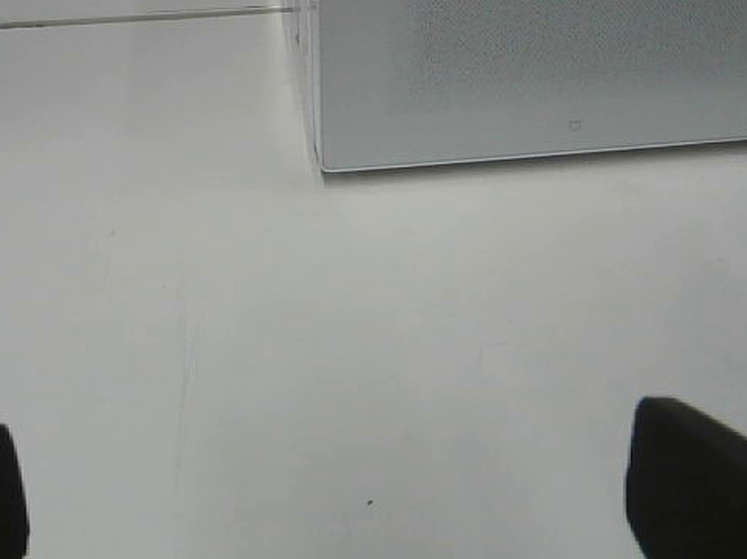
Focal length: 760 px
If the end effector should aim straight at the white microwave seen at column 445, row 50, what in-plane move is needed? Give it in inches. Number only. Positive means right and up.
3.0, 1.5

If we only count the gripper's forward direction, how far is the white microwave seen at column 445, row 50 from the fingertips? Give it in inches. Number only.
15.1

